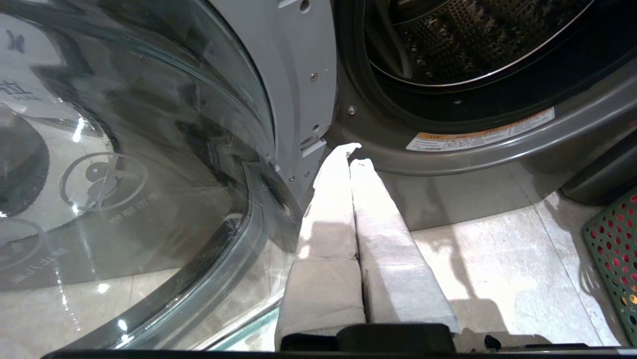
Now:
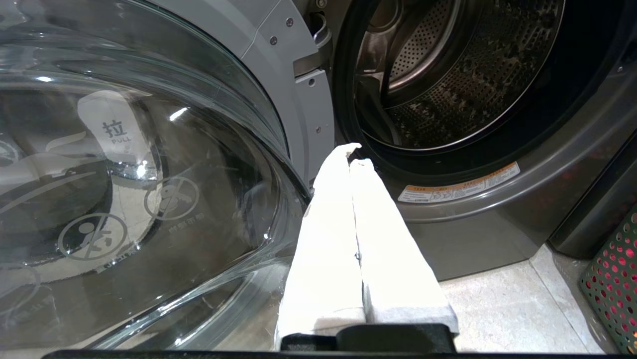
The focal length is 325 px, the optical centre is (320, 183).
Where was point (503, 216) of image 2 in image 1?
[522, 163]
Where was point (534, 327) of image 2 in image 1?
[530, 275]
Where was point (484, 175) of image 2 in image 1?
[512, 122]
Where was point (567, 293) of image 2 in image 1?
[568, 240]
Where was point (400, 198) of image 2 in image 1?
[409, 147]
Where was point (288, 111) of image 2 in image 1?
[268, 55]
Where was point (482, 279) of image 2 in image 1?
[483, 225]
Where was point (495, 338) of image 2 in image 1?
[490, 285]
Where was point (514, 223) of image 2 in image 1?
[531, 173]
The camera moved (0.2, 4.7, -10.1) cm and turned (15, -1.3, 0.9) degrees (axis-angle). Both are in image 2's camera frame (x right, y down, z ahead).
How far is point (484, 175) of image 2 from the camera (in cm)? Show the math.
In image 1: (512, 122)
Lens distortion: small
With the camera's turn undone = (512, 122) rotated by (-15, 1.3, -0.9) degrees = (519, 205)
Disparity in x = 519 - 484 = 35 px
Pixels from centre = 519 - 320 = 199 px
Depth = (focal length · move right - pixels from centre · move ahead) / disparity = (325 · 0.2 - 199 · (-10.1)) / 35 = (65 - (-2009.9)) / 35 = 2074.9 / 35 = 59.3 cm
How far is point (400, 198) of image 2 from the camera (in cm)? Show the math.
In image 1: (409, 147)
Lens distortion: small
With the camera's turn undone = (409, 147) rotated by (-15, 1.3, -0.9) degrees = (418, 231)
Disparity in y = 231 - 198 = 33 px
Pixels from centre = 231 - 183 = 48 px
Depth = (focal length · move down - pixels from centre · move ahead) / disparity = (325 · 4.7 - 48 · (-10.1)) / 33 = (1527.5 - (-484.8)) / 33 = 2012.3 / 33 = 61.0 cm
